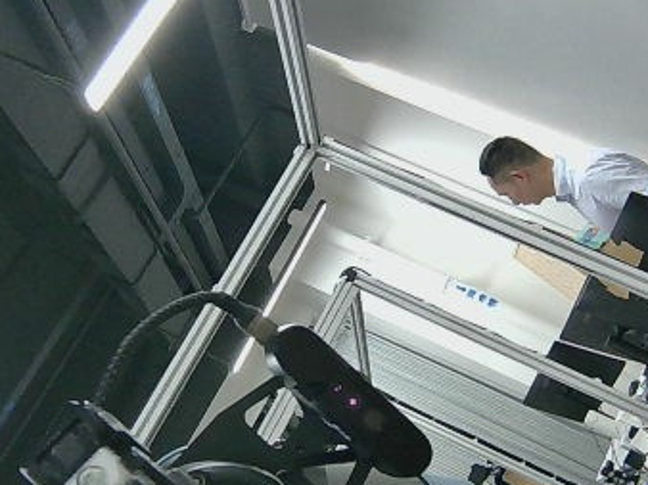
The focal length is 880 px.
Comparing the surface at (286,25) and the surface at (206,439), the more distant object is the surface at (286,25).
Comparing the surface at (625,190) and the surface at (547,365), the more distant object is the surface at (625,190).
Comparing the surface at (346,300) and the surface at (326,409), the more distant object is the surface at (346,300).
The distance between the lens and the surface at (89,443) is 0.3 m.
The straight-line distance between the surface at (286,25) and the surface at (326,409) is 1.0 m.
